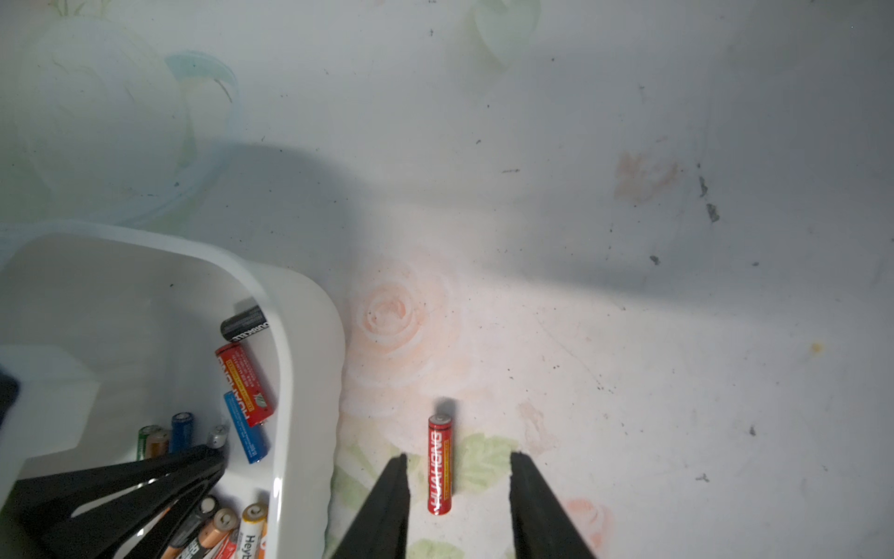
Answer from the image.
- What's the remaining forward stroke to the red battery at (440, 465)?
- Roughly 49 mm.
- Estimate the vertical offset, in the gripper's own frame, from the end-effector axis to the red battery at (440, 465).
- 69 mm down.
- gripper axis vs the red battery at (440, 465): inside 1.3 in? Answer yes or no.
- No.
